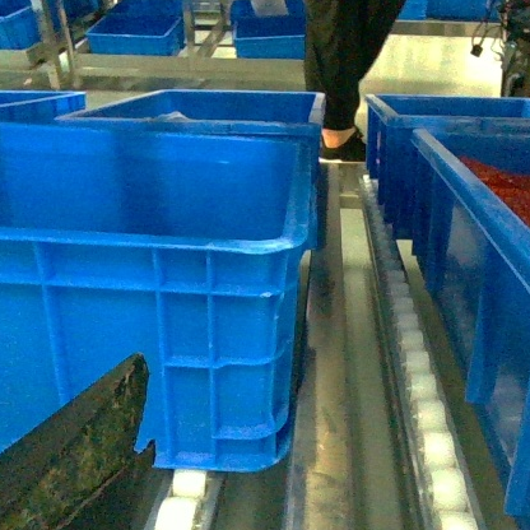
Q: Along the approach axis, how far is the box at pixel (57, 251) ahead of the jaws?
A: Still 15.6 cm.
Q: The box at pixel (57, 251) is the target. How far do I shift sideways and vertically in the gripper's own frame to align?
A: Shift 14.2 cm left and 6.3 cm down.
